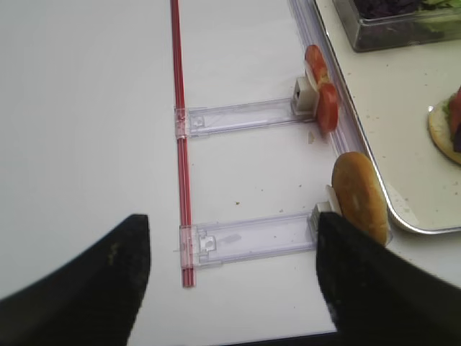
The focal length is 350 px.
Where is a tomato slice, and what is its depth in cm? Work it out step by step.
Location: (328, 104)
Endpoints: (327, 83), (327, 132)
Span in pixels = 132 - 83 = 49 px
Real span ≈ 4.8 cm
Depth = focal length · real span / span in pixels = 350 · 4.8 / 49 = 34.3 cm
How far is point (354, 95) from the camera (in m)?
0.402
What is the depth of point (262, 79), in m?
0.423
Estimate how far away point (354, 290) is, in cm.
9.0
